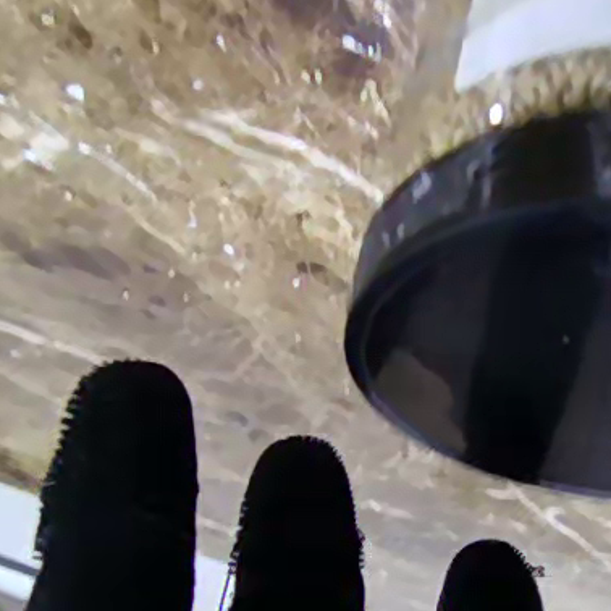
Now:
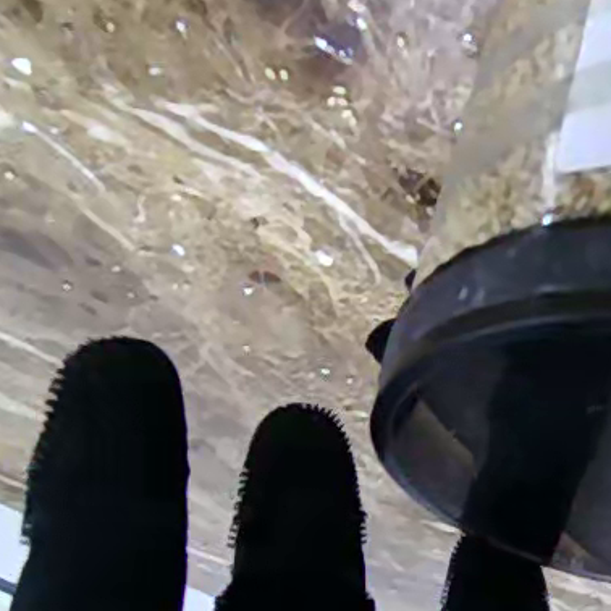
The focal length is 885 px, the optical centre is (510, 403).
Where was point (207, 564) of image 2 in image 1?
hidden
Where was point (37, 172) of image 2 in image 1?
[94, 190]
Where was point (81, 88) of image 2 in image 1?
[131, 106]
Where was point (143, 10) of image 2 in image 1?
[184, 30]
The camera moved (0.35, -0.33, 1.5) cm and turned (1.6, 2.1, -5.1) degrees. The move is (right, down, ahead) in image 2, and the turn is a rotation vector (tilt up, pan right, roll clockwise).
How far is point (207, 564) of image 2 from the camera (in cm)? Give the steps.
Same point in image 1: hidden, so can't triangulate
Depth by eye ≈ 54.0 cm
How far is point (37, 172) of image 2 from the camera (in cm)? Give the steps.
Same point in image 1: (94, 190)
Lens distortion: small
Without the rotation = (94, 190) rotated by (-1.6, -2.1, 5.1) degrees = (77, 175)
Disparity in x = 77 − 37 = 40 px
Pixels from centre = 77 − 510 = -433 px
Depth = (focal length × move right − pixels from centre × move ahead) ÷ disparity = (885 × 0.35 − (-433) × 1.5) ÷ 40 = (309.75 − (-649.5)) ÷ 40 = 959.25 ÷ 40 = 24.0 cm
